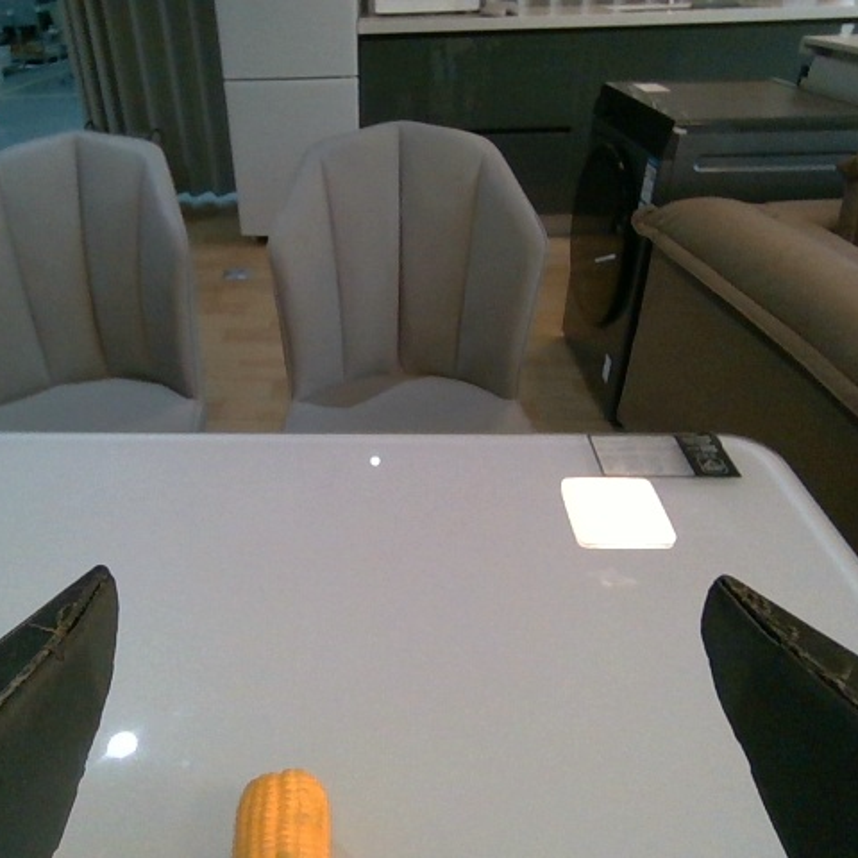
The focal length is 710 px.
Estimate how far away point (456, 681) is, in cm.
51.3
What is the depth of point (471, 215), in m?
1.171
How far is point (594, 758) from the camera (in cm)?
46.0
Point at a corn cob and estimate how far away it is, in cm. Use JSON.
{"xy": [285, 812], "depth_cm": 36.9}
